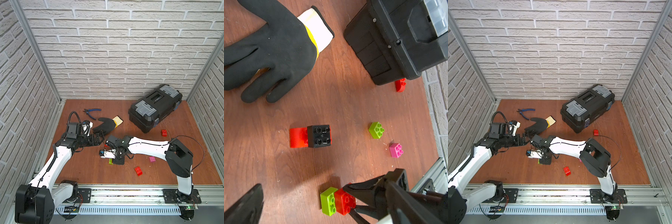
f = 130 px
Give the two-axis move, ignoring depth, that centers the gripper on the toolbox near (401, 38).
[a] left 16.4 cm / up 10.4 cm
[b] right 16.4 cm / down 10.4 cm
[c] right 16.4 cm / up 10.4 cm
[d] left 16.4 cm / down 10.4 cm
c
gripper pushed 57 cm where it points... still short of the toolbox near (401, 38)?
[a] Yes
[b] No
b
